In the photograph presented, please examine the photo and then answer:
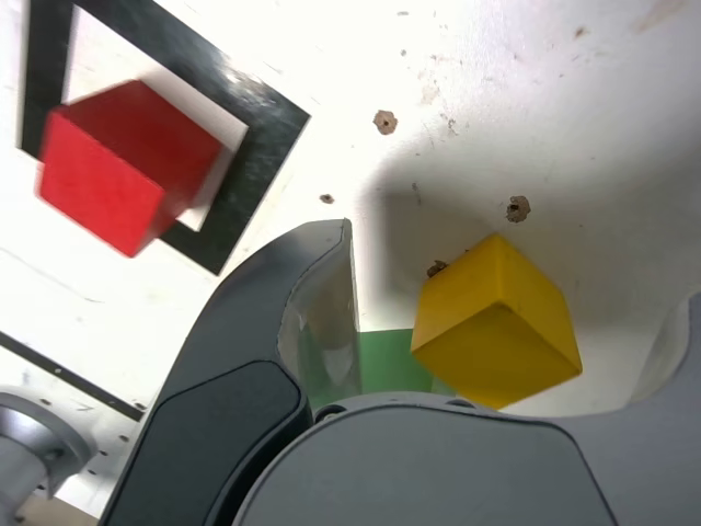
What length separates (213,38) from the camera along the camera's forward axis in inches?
5.66

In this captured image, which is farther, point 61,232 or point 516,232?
point 61,232

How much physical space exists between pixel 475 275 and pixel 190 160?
10.8 cm

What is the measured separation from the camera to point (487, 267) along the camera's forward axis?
0.144 metres

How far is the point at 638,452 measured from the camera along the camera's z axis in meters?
0.054

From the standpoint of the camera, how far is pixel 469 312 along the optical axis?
0.433ft

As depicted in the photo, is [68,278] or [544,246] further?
[68,278]

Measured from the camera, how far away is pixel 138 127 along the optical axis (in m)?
0.144

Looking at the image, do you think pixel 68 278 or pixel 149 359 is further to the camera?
pixel 149 359

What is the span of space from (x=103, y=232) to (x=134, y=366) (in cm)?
15.8

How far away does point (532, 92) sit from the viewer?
0.129 m

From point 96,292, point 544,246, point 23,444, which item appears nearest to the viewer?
point 544,246

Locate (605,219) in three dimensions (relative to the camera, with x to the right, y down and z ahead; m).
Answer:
(0.088, -0.015, 0.145)

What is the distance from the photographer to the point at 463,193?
0.153 m

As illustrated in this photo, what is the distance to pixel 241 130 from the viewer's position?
161mm

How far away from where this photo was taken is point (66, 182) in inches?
5.61

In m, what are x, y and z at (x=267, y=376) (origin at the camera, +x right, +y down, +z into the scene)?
(-0.013, 0.019, 0.072)

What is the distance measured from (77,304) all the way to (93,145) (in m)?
0.161

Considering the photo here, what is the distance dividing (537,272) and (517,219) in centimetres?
2.2

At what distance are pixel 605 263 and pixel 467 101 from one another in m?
0.078

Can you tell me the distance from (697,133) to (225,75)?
0.493ft

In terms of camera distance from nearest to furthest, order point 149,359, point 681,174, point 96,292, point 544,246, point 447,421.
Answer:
point 447,421 < point 681,174 < point 544,246 < point 96,292 < point 149,359

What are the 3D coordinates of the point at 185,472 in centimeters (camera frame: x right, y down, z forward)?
(-2.3, 3.0, 6.0)
